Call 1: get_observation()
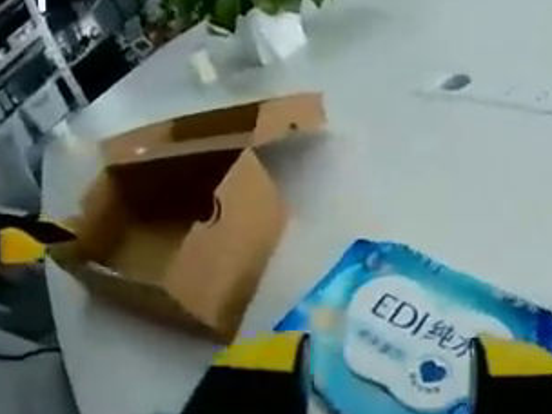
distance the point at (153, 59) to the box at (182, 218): 1.331m.
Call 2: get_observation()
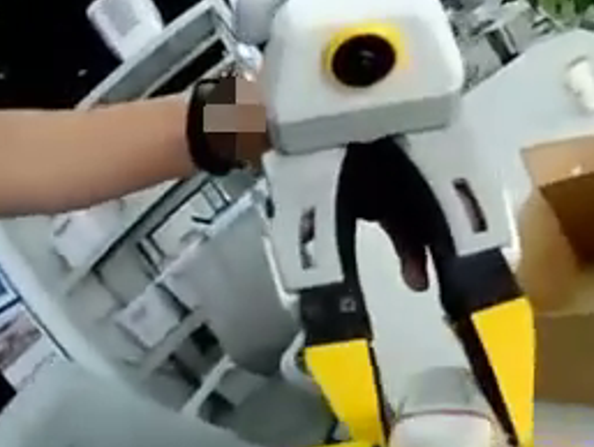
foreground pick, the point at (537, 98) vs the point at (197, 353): The point at (537, 98).
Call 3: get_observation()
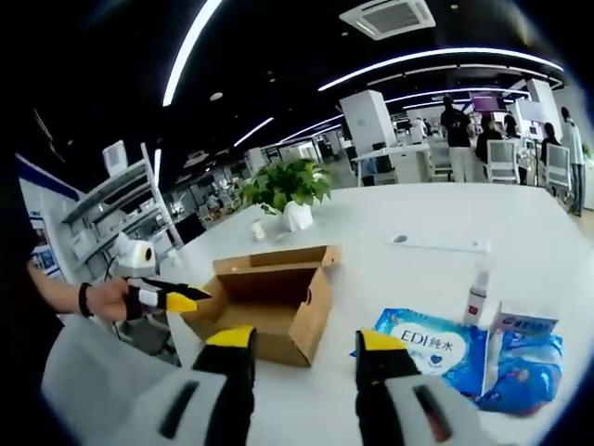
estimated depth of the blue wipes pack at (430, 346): 0.183m.
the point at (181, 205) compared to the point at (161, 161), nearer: The point at (161, 161).
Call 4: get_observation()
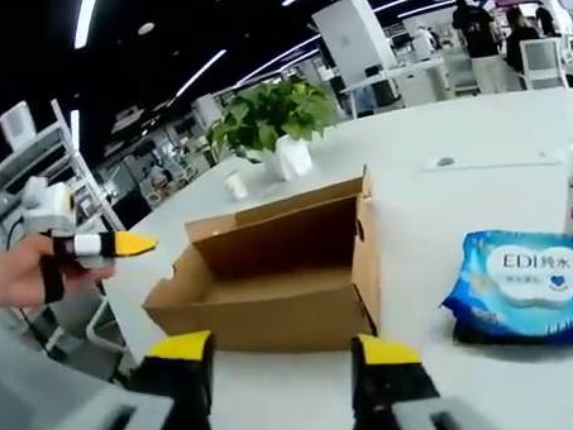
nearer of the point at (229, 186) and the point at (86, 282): The point at (86, 282).
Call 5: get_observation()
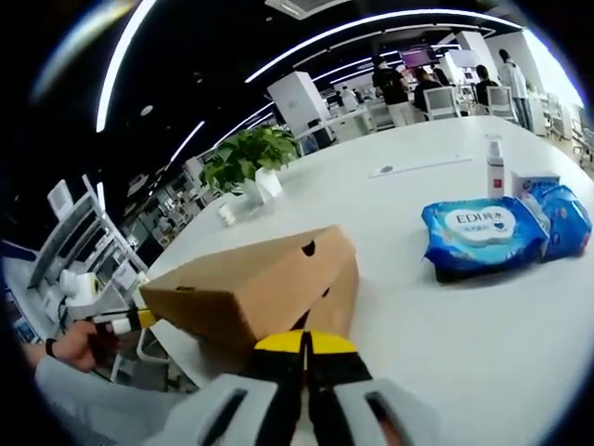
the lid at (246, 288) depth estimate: 0.097m.
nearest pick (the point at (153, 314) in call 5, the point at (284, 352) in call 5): The point at (284, 352) in call 5.
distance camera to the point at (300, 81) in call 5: 3.944m.
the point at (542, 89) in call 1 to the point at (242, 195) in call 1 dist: 0.349m.
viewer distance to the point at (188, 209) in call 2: 3.786m.
